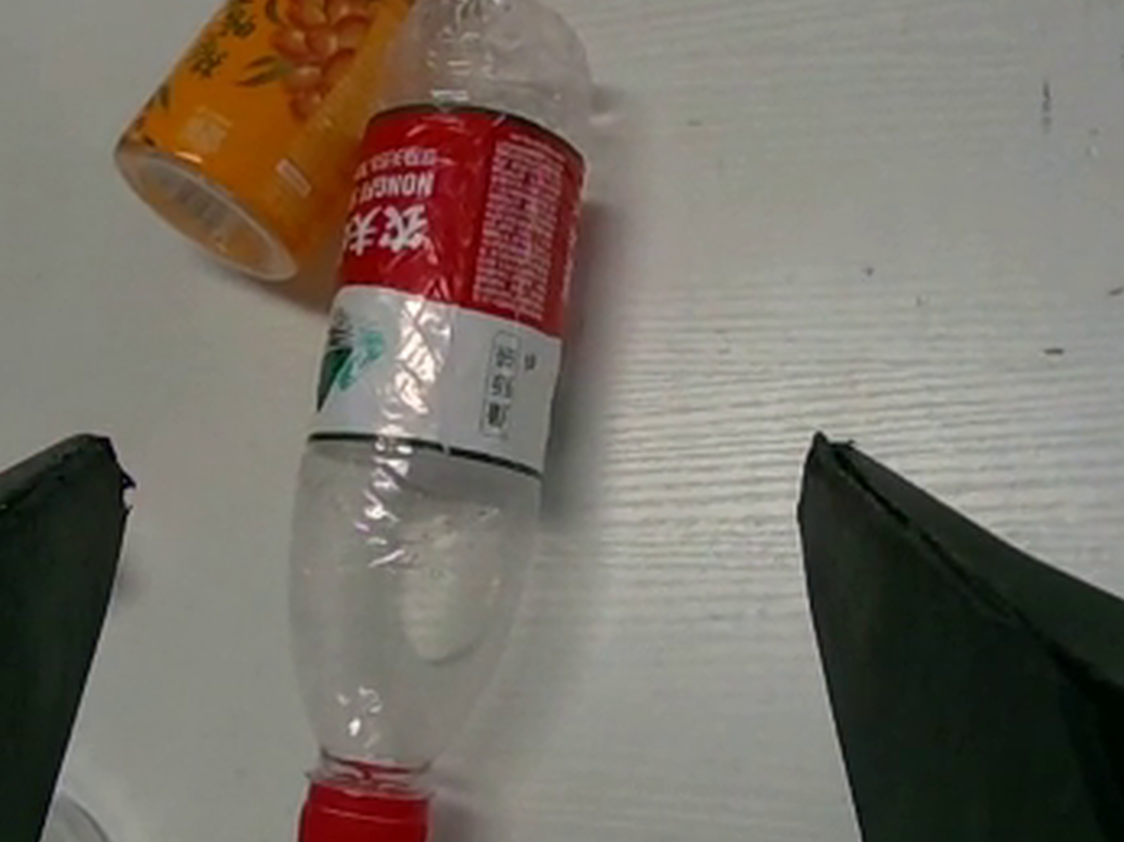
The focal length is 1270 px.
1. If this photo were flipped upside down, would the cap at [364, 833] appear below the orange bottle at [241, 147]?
no
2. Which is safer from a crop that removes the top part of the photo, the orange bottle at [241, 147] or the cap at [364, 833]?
the cap
